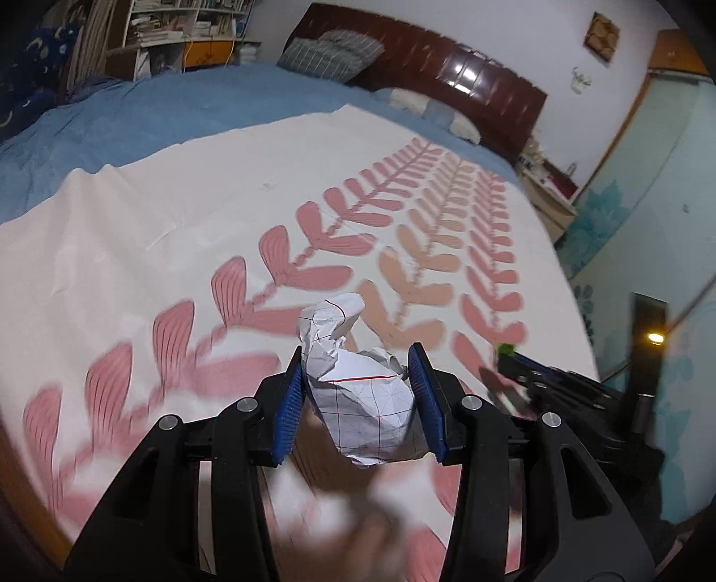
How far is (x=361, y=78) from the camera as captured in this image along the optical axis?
139.5 cm

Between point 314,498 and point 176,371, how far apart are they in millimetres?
125

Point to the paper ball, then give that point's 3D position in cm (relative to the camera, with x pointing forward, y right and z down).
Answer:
(365, 394), at (9.2, 0.3, 3.7)

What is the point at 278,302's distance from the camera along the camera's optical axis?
23.5cm

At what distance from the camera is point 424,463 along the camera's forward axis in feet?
0.54

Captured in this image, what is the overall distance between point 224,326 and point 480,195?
685 millimetres

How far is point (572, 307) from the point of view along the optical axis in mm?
418

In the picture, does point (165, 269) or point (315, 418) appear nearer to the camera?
point (315, 418)

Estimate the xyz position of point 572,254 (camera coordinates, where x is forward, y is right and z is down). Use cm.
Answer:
(137.3, 137.7, -22.2)

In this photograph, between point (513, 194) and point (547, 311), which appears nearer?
point (547, 311)

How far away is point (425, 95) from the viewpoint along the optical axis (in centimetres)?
138.3

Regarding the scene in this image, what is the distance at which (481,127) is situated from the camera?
1.40 m

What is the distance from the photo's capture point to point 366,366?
0.10 meters

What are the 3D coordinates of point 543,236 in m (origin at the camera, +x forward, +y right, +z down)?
(0.626, 0.512, -0.145)

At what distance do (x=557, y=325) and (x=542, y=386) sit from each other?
0.29 meters

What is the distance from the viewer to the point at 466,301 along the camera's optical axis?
33.0 centimetres

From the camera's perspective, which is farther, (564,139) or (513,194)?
(564,139)

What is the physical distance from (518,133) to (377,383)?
1927 millimetres
